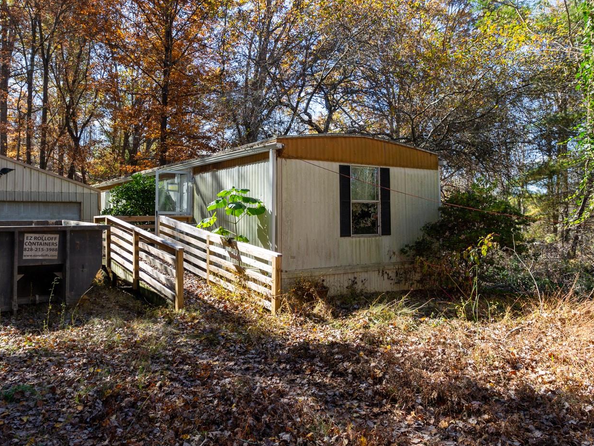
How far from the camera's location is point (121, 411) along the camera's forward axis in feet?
11.8

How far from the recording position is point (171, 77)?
16622 mm

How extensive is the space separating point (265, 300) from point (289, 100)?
1052cm

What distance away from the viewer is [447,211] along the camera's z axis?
10096 millimetres

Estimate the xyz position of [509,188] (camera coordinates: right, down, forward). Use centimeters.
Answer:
(615, -104, 1310)

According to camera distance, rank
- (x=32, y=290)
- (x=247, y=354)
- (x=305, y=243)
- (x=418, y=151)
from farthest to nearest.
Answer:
(x=418, y=151), (x=305, y=243), (x=32, y=290), (x=247, y=354)

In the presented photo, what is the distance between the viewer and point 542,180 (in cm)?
1302

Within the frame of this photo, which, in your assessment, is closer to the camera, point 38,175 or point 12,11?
point 38,175

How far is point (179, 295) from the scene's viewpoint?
6.81m

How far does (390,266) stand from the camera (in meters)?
10.0

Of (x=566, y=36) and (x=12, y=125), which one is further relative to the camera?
(x=12, y=125)

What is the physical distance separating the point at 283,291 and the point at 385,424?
15.3ft

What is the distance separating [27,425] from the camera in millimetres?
3302

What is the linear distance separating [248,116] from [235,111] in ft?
1.80

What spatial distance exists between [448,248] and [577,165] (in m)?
3.13

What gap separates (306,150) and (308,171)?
41cm

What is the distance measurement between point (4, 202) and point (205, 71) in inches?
384

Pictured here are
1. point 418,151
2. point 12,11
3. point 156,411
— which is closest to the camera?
point 156,411

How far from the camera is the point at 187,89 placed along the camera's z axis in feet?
55.5

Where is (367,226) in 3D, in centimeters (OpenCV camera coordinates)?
(149, 6, 960)

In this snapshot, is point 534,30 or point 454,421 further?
point 534,30

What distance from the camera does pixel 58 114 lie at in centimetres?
1830

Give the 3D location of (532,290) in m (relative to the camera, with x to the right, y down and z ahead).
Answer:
(4.81, 1.36, 9.40)
